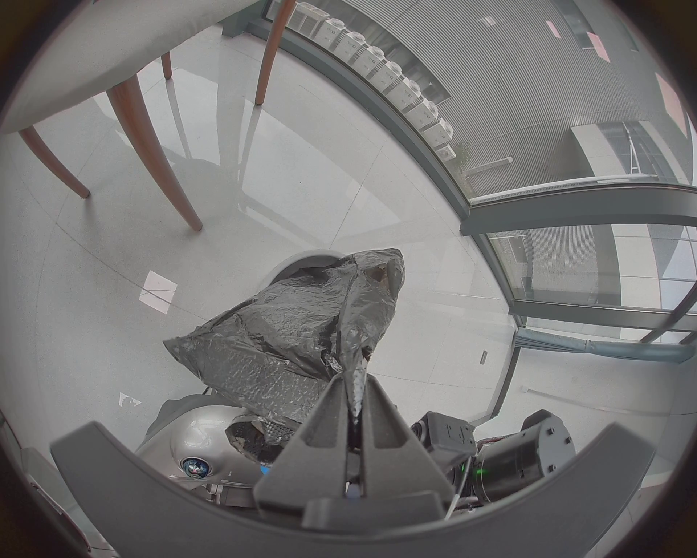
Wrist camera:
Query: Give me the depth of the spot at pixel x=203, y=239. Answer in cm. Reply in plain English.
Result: Approximately 36.2 cm.
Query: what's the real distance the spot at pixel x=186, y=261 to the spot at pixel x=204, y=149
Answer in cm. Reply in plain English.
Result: About 28.1 cm apart.
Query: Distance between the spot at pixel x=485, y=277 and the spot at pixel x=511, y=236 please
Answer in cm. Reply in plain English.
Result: Best guess: 33.6 cm.
